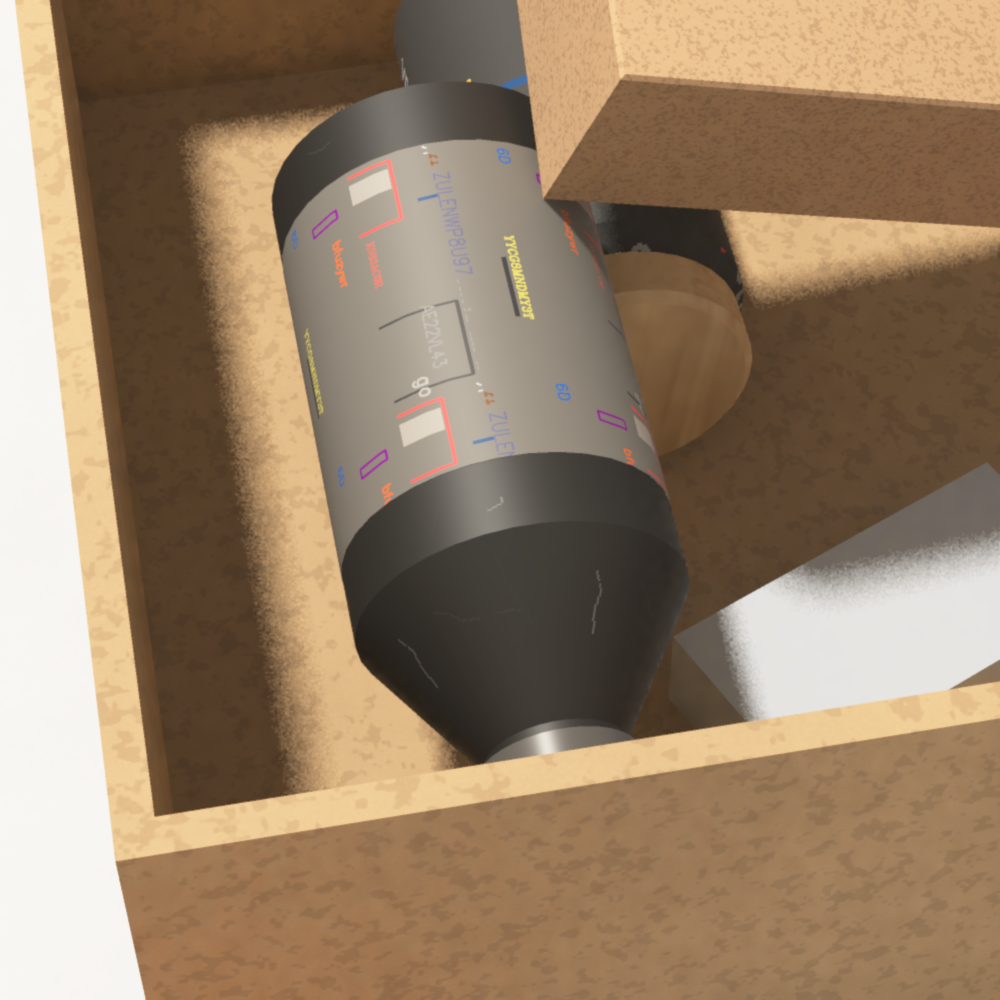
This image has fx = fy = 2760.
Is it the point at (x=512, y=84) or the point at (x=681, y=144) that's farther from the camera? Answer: the point at (x=512, y=84)
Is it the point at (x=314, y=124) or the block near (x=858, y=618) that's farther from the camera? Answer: the point at (x=314, y=124)
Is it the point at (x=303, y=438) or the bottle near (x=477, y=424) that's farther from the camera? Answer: the point at (x=303, y=438)
